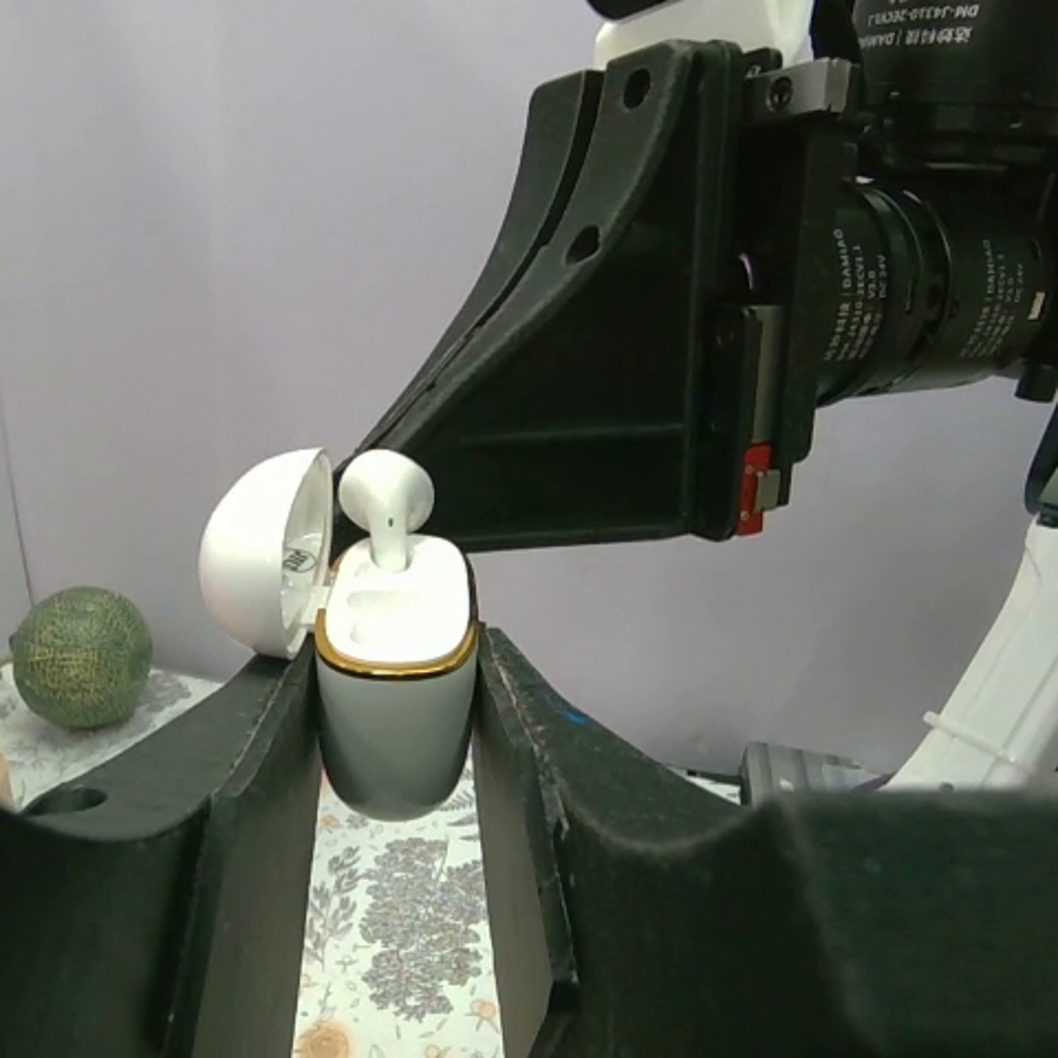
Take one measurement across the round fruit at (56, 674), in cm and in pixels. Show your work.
True size ≈ 11.4 cm
Edge pixels: (55, 594), (58, 728)
Apparent size = sqrt((58 - 55)^2 + (728 - 594)^2) = 134 px
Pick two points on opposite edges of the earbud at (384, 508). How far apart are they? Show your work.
True size ≈ 1.6 cm
Edge pixels: (338, 488), (421, 524)
Apparent size = sqrt((421 - 338)^2 + (524 - 488)^2) = 90 px
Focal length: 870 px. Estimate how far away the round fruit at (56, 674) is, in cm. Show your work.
Depth = focal length * true size / apparent size = 870 * 11.4 / 134 = 74.0 cm
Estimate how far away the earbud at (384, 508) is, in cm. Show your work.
Depth = focal length * true size / apparent size = 870 * 1.6 / 90 = 15.5 cm
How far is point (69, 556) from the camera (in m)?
0.905
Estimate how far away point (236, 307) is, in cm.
75.3
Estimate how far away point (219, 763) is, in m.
0.085
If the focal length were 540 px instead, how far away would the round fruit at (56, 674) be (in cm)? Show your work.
Depth = focal length * true size / apparent size = 540 * 11.4 / 134 = 45.9 cm
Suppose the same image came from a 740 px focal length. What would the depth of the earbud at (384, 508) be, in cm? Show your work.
Depth = focal length * true size / apparent size = 740 * 1.6 / 90 = 13.2 cm
